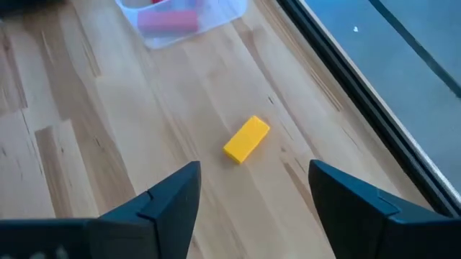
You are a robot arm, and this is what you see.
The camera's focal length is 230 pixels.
[request] For a person standing opposite the camera and facing it, which side of the yellow block at column 253, row 130 is the red bar block at column 175, row 21 on from their point of view, right or left?
[reply] Right
[request] If the red bar block at column 175, row 21 drifted to the right in the image and the yellow block at column 253, row 130 didn't move, would the two get closer horizontally?
[reply] Yes
